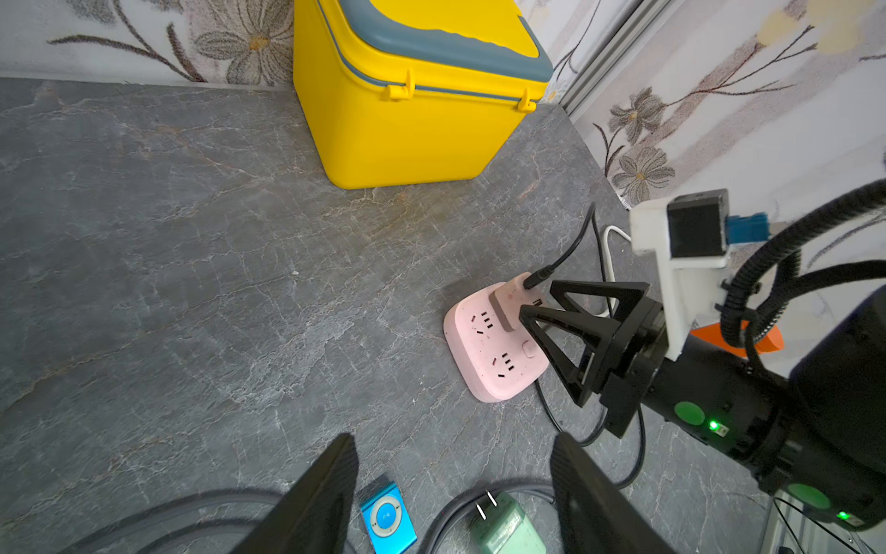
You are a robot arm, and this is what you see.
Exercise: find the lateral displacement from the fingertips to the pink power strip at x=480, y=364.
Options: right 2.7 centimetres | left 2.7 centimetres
right 2.7 centimetres

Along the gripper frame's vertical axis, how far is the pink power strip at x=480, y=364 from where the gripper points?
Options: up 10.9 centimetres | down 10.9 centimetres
down 10.9 centimetres

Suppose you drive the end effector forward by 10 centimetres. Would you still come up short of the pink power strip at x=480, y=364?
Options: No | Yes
Yes

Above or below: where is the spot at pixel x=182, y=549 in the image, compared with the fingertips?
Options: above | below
below

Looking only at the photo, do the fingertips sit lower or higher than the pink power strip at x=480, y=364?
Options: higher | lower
lower

